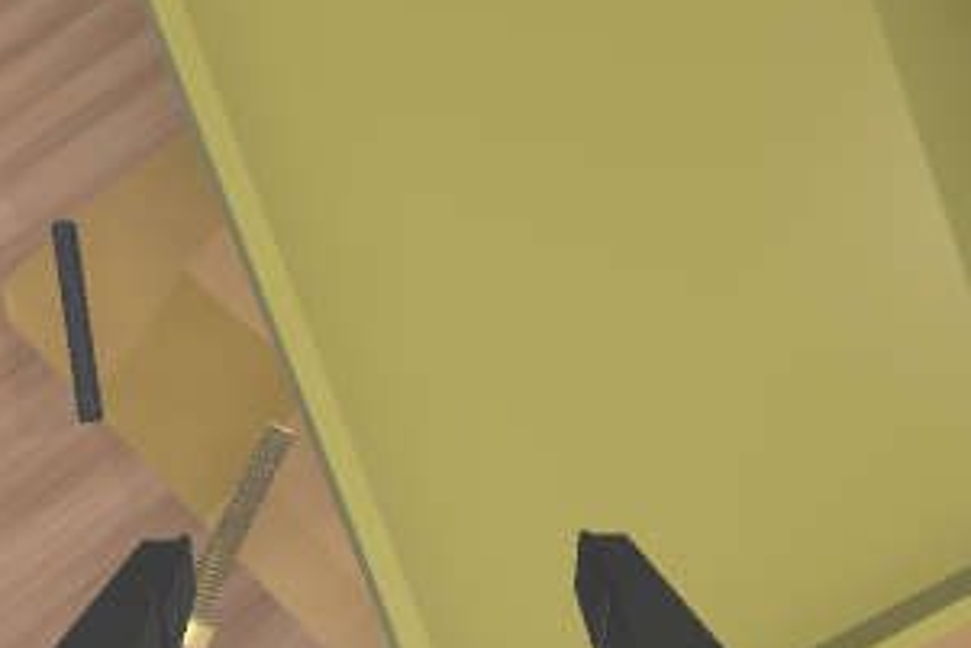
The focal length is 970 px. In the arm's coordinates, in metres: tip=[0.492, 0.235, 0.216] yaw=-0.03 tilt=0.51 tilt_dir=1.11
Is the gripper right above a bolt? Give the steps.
Bolt: pixel (233, 533)
Spot straight below the gripper: (278, 499)
Error right in the picture ≈ -0.013 m
Error up in the picture ≈ -0.008 m
Picture right, in the arm's axes = (cos(yaw), sin(yaw)) = (cos(-0.03), sin(-0.03)) = (1.000, -0.030)
Picture up, in the arm's axes = (-sin(yaw), cos(yaw)) = (0.030, 1.000)
Move = error right * picture right + error up * picture up = -0.013 * (1.000, -0.030) + (-0.008) * (0.030, 1.000) = (-0.013, -0.008) m
Target = tip + move = (0.492, 0.235) + (-0.013, -0.008) = (0.479, 0.227) m
Distance to move = sqrt((-0.013)^2 + (-0.008)^2) = 0.015 m
Lined up (within 0.02 m)? 0.015 < 0.02, so yes
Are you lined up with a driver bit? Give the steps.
Driver bit: pixel (75, 320)
Spot straight below the gripper: (278, 499)
Error right in the picture ≈ -0.051 m
Error up in the picture ≈ 0.046 m
Picture right, in the arm's axes = (cos(yaw), sin(yaw)) = (cos(-0.03), sin(-0.03)) = (1.000, -0.030)
Picture up, in the arm's axes = (-sin(yaw), cos(yaw)) = (0.030, 1.000)
Move = error right * picture right + error up * picture up = -0.051 * (1.000, -0.030) + 0.046 * (0.030, 1.000) = (-0.050, 0.048) m
Target = tip + move = (0.492, 0.235) + (-0.050, 0.048) = (0.442, 0.283) m
Distance to move = sqrt((-0.050)^2 + 0.048^2) = 0.069 m
Lined up (within 0.02 m)? 0.069 >= 0.02, so no
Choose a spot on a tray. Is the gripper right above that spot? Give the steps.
Tray: pixel (640, 217)
Spot straight below the gripper: (278, 499)
Error right in the picture ≈ 0.108 m
Error up in the picture ≈ 0.080 m
Picture right, in the arm's axes = (cos(yaw), sin(yaw)) = (cos(-0.03), sin(-0.03)) = (1.000, -0.030)
Picture up, in the arm's axes = (-sin(yaw), cos(yaw)) = (0.030, 1.000)
Move = error right * picture right + error up * picture up = 0.108 * (1.000, -0.030) + 0.080 * (0.030, 1.000) = (0.110, 0.077) m
Target = tip + move = (0.492, 0.235) + (0.110, 0.077) = (0.602, 0.312) m
Distance to move = sqrt(0.110^2 + 0.077^2) = 0.134 m
Lined up (within 0.02 m)? 0.134 >= 0.02, so no
